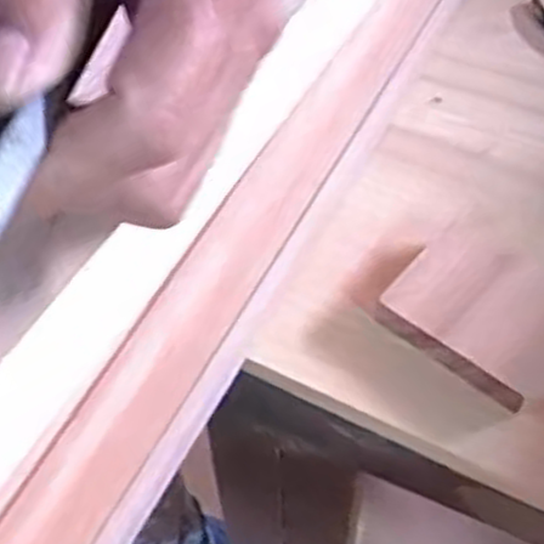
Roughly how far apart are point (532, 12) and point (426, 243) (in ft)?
0.712

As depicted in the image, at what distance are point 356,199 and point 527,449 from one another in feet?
0.594

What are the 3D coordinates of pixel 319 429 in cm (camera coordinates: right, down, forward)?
(2.7, 9.1, 54.4)

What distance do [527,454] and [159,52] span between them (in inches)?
15.18

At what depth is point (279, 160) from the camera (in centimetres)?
42.7

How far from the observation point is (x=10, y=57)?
0.179 metres

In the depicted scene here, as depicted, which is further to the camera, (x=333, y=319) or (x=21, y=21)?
(x=333, y=319)

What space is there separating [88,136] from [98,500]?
25.7cm

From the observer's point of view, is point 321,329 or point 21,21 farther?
point 321,329

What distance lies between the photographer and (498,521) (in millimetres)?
520

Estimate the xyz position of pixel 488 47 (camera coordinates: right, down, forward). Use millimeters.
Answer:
(158, -165, 683)

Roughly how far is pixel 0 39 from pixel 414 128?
47.6 centimetres

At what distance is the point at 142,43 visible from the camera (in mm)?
180

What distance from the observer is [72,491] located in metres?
0.359

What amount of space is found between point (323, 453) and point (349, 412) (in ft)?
0.164

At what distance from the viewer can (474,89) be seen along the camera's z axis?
0.654 meters

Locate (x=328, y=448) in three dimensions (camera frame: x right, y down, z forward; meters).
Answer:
(0.032, 0.104, 0.556)

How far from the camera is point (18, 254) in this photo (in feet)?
0.801

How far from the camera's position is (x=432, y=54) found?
0.656m

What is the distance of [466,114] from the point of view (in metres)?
0.641
